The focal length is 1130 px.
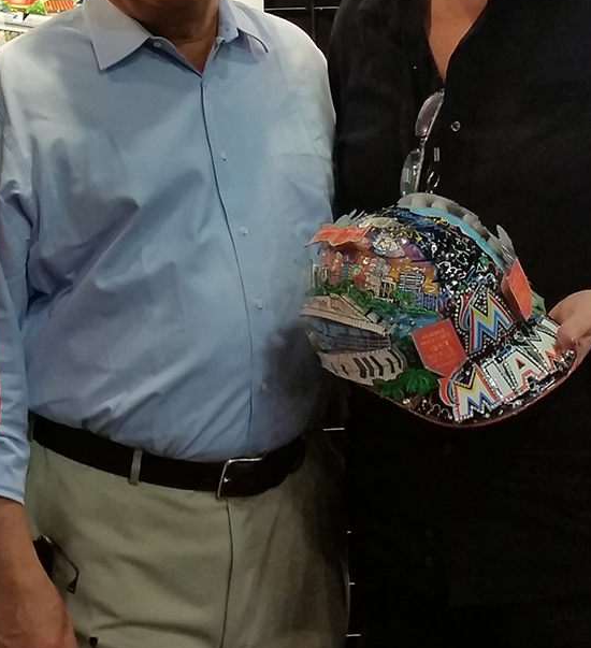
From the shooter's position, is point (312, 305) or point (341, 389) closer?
point (312, 305)

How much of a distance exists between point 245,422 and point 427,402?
31cm

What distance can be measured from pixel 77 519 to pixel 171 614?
0.60 ft

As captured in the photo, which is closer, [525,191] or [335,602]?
[525,191]

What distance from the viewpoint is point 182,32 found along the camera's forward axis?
159 centimetres

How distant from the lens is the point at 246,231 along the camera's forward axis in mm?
1546

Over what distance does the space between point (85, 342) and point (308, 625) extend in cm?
54

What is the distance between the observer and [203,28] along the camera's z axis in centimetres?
160

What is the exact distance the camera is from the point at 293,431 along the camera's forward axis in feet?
5.27

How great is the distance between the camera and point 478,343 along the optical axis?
51.4 inches

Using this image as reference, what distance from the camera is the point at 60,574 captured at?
158 cm

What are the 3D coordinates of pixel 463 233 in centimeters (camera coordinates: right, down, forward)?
(19, -11, 132)

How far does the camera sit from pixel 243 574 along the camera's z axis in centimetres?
158

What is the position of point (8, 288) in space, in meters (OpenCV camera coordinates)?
(-0.39, -0.05, 1.51)

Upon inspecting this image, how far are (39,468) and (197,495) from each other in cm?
23

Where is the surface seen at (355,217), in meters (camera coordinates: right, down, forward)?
(0.07, -0.13, 1.40)

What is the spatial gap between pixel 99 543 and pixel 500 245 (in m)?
0.67

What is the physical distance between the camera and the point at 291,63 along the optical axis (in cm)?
170

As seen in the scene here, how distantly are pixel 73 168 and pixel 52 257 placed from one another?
0.13 metres

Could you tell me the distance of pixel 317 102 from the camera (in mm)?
1696
